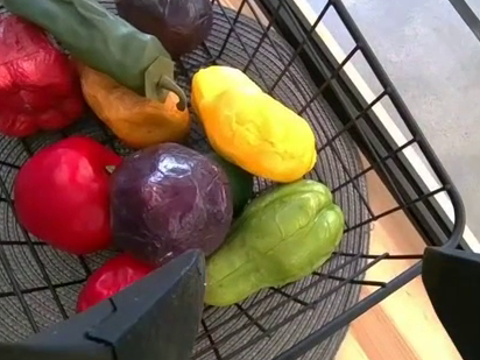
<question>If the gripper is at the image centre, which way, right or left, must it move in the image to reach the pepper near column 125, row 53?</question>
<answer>left</answer>
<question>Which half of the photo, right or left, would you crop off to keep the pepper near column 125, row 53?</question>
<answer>right</answer>
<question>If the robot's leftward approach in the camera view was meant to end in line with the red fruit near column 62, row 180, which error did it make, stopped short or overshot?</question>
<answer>stopped short</answer>
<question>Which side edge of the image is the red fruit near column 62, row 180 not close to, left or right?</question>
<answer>right</answer>
